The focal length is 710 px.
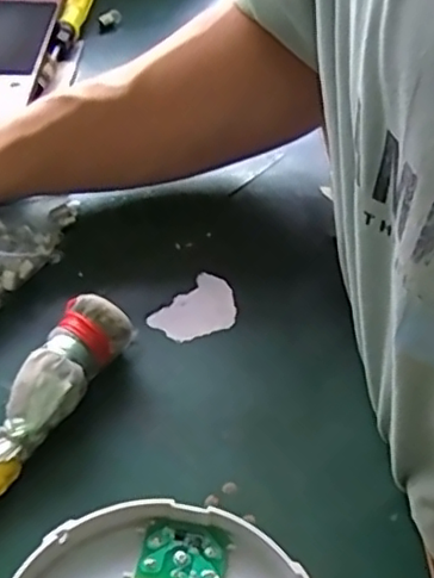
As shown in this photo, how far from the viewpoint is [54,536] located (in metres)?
0.234

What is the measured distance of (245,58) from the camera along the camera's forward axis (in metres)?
0.436

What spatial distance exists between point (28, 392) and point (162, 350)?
84 millimetres

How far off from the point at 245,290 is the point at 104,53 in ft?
0.954

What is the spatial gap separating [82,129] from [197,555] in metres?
0.269

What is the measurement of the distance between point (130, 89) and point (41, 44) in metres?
0.161

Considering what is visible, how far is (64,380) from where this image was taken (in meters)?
0.347

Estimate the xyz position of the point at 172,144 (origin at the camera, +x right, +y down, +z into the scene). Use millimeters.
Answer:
(-28, -88, 445)

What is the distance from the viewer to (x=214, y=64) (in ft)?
1.417

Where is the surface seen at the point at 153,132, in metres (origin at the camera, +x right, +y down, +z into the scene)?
(-0.039, -0.093, 0.437)

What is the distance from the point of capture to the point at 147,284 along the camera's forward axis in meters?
0.430

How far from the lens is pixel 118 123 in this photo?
42.7 centimetres

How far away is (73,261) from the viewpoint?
0.435m

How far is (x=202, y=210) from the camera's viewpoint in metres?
0.473

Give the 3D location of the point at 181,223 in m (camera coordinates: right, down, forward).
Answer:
(-0.023, -0.042, 0.464)

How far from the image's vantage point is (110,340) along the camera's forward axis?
373mm
